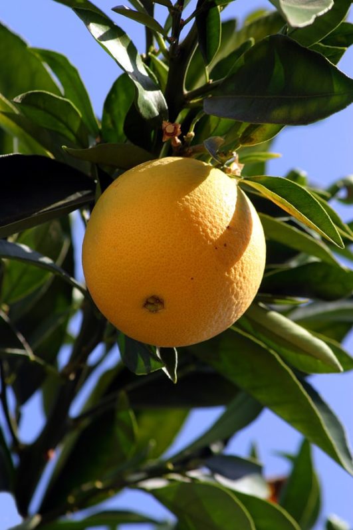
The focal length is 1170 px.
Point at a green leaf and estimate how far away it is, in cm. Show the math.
Location: (127, 64)
Opposite edges: (84, 9), (165, 117)
Apparent size = sqrt((165 - 84)^2 + (117 - 9)^2) = 135 px
Real size ≈ 5.9 cm
Depth = focal length * real size / apparent size = 1170 * 5.9 / 135 = 51.1 cm
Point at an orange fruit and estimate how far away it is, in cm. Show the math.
Location: (173, 253)
Opposite edges: (155, 344), (191, 159)
Apparent size = sqrt((191 - 155)^2 + (344 - 159)^2) = 188 px
Real size ≈ 7.8 cm
Depth = focal length * real size / apparent size = 1170 * 7.8 / 188 = 48.5 cm
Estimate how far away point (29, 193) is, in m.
0.53
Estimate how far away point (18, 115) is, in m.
0.56
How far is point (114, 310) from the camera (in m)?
0.49
